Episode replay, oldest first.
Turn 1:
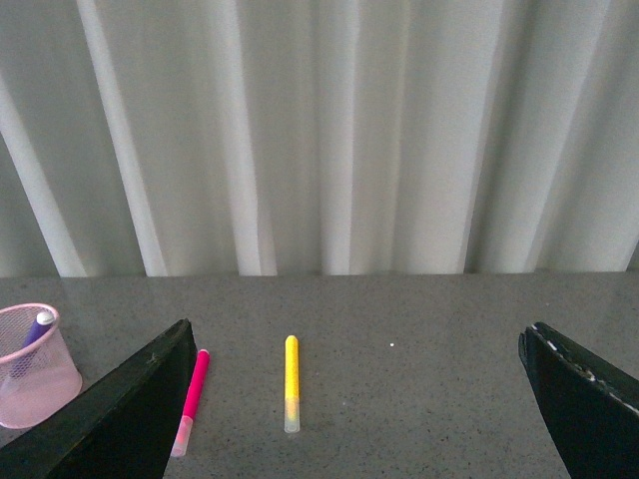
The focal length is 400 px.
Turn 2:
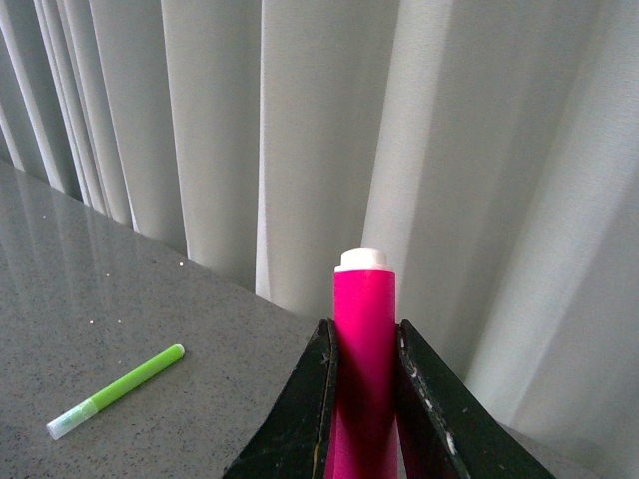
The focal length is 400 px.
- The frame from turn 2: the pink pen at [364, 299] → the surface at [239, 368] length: 36.6 centimeters.
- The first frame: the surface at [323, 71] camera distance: 52.8 centimeters.
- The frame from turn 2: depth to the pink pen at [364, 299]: 9.0 centimeters.
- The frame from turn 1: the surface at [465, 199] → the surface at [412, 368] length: 26.4 centimeters.
